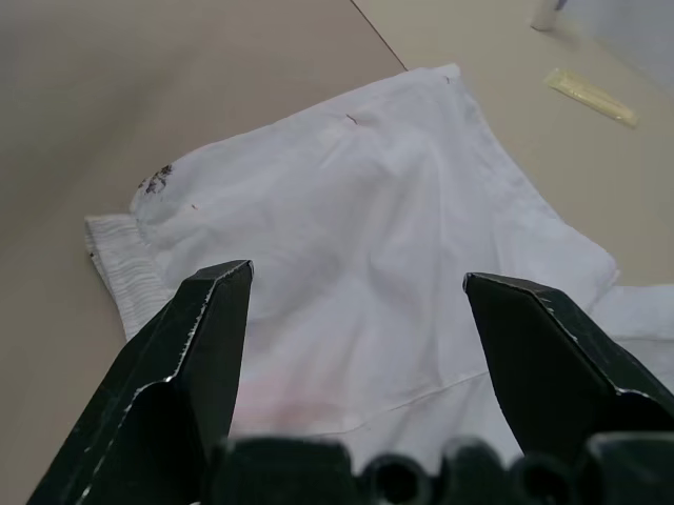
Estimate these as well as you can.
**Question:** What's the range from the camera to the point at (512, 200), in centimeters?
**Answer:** 32.9 centimeters

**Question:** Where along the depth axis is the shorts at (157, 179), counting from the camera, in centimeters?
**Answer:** 27.2 centimeters

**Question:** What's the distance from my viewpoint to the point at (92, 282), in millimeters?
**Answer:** 219 millimeters

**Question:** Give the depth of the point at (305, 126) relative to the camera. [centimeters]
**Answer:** 32.0 centimeters

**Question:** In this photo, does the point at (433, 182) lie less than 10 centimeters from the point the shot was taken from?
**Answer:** No

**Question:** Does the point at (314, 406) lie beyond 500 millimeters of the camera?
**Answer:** No

